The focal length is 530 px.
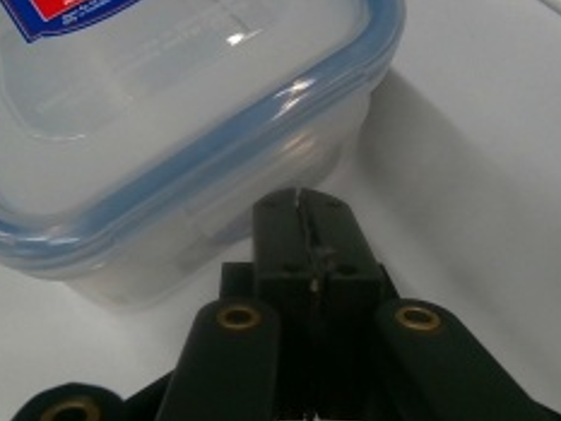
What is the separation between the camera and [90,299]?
0.412 feet

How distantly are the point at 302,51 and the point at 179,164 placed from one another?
0.03 m

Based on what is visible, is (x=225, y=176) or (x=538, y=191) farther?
(x=538, y=191)

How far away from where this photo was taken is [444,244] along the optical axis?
0.423 ft

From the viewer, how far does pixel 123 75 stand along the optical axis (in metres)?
0.09

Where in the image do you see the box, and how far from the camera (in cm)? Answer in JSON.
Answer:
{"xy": [97, 78], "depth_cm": 9.3}

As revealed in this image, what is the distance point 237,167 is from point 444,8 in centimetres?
10.8

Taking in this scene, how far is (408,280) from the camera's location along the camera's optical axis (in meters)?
0.12

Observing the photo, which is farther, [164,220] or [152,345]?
[152,345]

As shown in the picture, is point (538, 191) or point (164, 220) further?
point (538, 191)

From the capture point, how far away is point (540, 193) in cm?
13.4

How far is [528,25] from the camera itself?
160 millimetres

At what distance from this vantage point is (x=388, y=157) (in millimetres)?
141

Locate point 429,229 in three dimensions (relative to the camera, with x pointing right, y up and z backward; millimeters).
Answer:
(36, -5, -131)

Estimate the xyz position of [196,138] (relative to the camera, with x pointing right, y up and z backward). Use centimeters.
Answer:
(-1.5, 1.2, -8.9)

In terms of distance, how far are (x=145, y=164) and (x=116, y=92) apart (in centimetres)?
1.6

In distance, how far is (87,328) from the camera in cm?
12.2

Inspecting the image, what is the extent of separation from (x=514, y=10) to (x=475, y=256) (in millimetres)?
83
